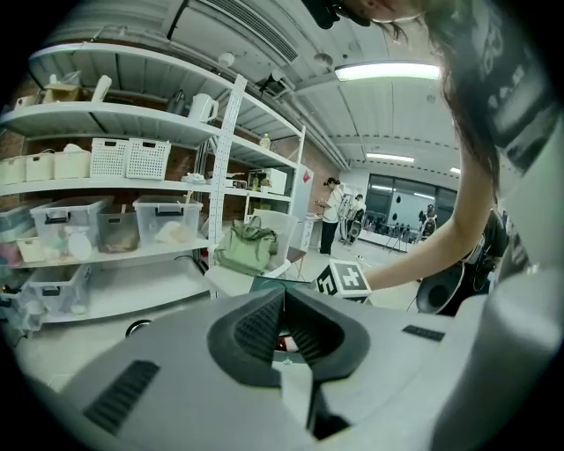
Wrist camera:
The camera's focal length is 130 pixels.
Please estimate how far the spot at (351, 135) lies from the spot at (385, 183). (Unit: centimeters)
Somewhere around 223 centimetres.
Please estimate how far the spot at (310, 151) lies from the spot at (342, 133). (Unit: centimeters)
Somewhere around 100 centimetres.
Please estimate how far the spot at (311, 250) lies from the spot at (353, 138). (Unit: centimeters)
Somewhere around 296 centimetres.
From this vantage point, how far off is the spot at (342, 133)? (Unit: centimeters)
It's about 279 centimetres away.
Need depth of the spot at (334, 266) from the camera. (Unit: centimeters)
20 centimetres.
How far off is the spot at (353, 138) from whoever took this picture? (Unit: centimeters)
Looks like 277 centimetres.
